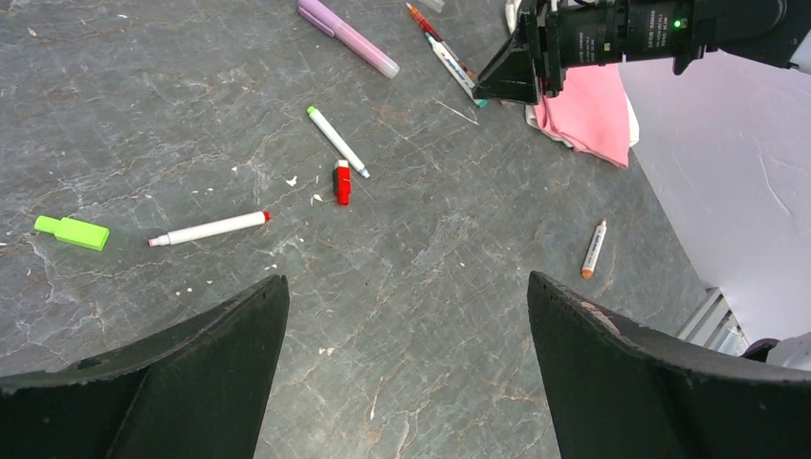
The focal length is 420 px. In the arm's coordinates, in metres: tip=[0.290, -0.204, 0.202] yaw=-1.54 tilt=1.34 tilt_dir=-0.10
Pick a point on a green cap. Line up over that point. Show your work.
Green cap: at (85, 234)
Spot straight below the gripper: (276, 350)
Gap right in the image: about -0.128 m
Gap up in the image: about 0.058 m
Image right, in the arm's axes = (cos(yaw), sin(yaw)) = (cos(-1.54), sin(-1.54)) = (0.031, -1.000)
Image up, in the arm's axes = (-sin(yaw), cos(yaw)) = (1.000, 0.031)
Move = gap right * image right + gap up * image up = -0.128 * (0.031, -1.000) + 0.058 * (1.000, 0.031) = (0.054, 0.130) m
New position = tip + move = (0.290, -0.204) + (0.054, 0.130) = (0.344, -0.074) m
Distance to move = sqrt(0.054^2 + 0.130^2) = 0.141 m
Lined up already (within 0.02 m)? 0.141 >= 0.02, so no
